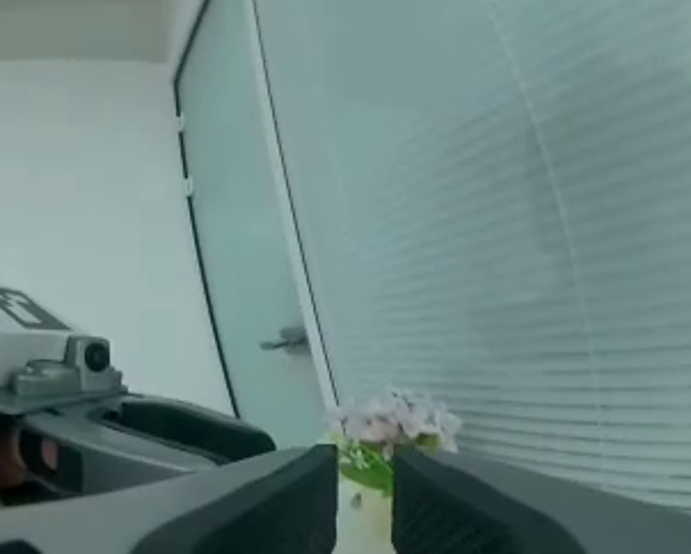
Q1. Measured from the camera, is the surface at x=630, y=60 farther than the surface at x=195, y=268? True or false?
A1. False

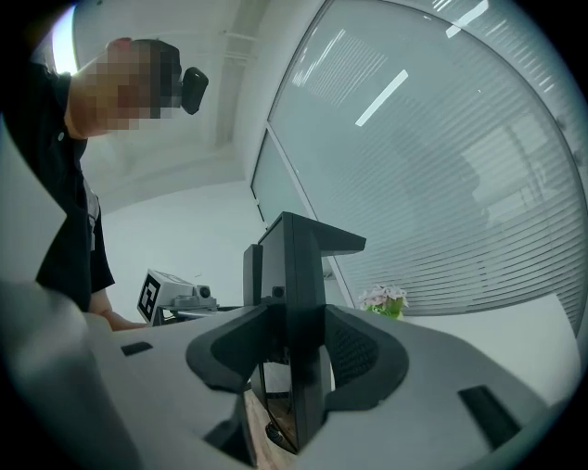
Q2. Measured from the camera, is the surface at x=208, y=196 farther than the surface at x=190, y=259? True or false?
A2. True

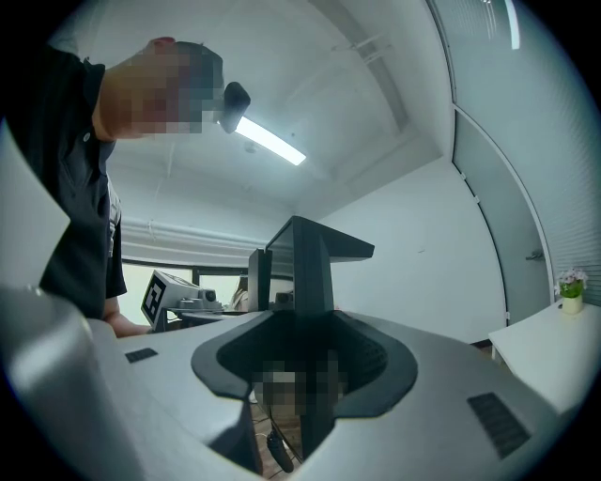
Q3. Measured from the camera, is the surface at x=399, y=276 farther than the surface at x=213, y=194? True or false?
A3. False

